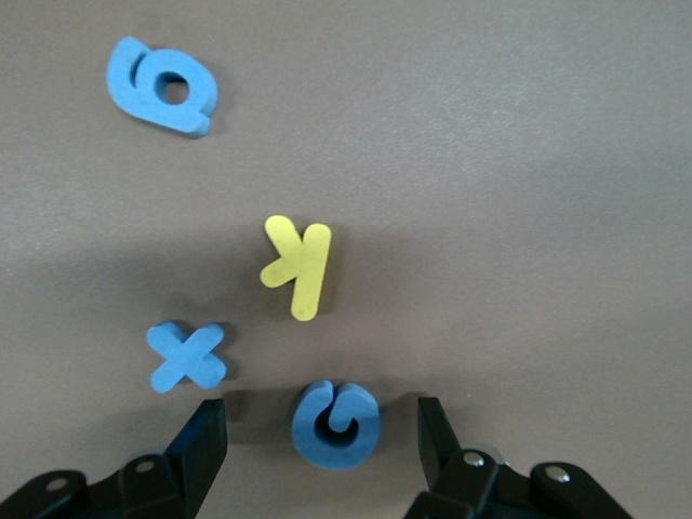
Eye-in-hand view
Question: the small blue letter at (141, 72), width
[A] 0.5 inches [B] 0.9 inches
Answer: B

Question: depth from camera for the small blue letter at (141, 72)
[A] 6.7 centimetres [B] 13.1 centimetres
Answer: B

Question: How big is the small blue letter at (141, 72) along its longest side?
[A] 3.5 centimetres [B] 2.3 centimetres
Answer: A

